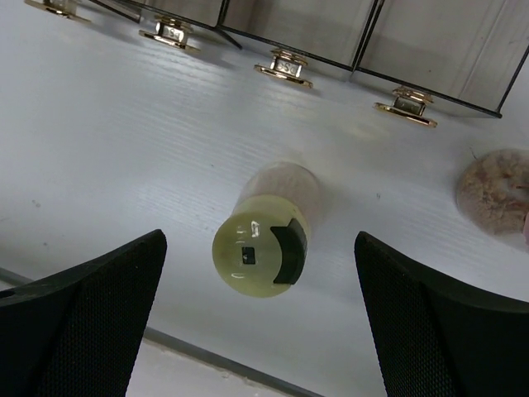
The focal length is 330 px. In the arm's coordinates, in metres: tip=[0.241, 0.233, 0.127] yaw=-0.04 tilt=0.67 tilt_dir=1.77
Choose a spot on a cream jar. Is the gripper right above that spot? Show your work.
Cream jar: pixel (266, 231)
Where the gripper would land: (262, 233)
Offset right in the image ≈ 0.002 m
Offset up in the image ≈ 0.001 m
Image right, in the arm's axes = (cos(yaw), sin(yaw)) = (cos(-0.04), sin(-0.04)) = (0.999, -0.040)
Image up, in the arm's axes = (-sin(yaw), cos(yaw)) = (0.040, 0.999)
Move = offset right × image right + offset up × image up = 0.002 × (0.999, -0.040) + 0.001 × (0.040, 0.999) = (0.002, 0.001) m
New position = tip + move = (0.241, 0.233) + (0.002, 0.001) = (0.243, 0.234) m
Length of the move = √(0.002² + 0.001²) = 0.002 m
Lined up (within 0.02 m)? 0.002 < 0.02, so yes
